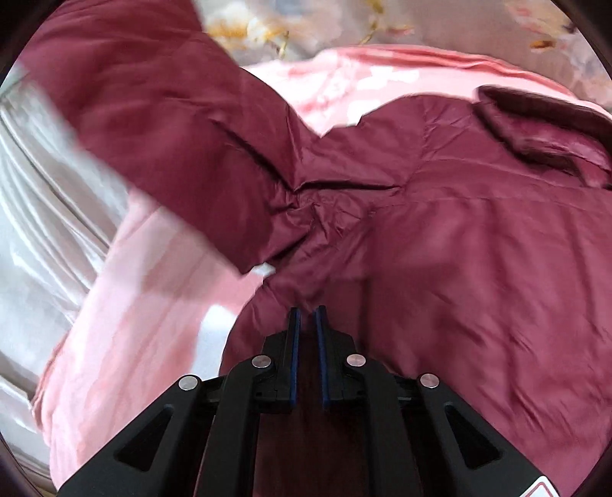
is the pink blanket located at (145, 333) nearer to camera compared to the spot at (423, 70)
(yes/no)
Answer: yes
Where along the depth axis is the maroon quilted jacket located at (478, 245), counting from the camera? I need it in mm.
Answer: around 95 mm
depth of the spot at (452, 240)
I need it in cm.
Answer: around 10.1 cm
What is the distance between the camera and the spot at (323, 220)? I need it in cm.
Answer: around 14.3 cm
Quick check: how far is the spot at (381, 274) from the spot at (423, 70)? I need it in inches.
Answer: around 14.4 in
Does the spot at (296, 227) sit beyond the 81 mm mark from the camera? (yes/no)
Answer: yes
